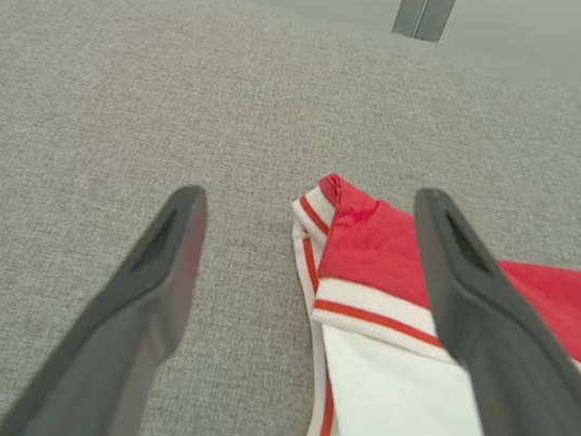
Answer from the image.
quick q: the point at <446, 63> under 0.2 m from the cam? Answer: No
quick q: the point at <574, 310> under 0.5 m from the cam? Answer: Yes
quick q: the point at <379, 15> under 0.91 m from the cam? Answer: Yes
quick q: the point at <216, 266> under 0.1 m from the cam? Answer: No
quick q: the point at <48, 80> under 0.1 m from the cam? Answer: No
quick q: the point at <168, 162> under 0.11 m from the cam? Answer: No
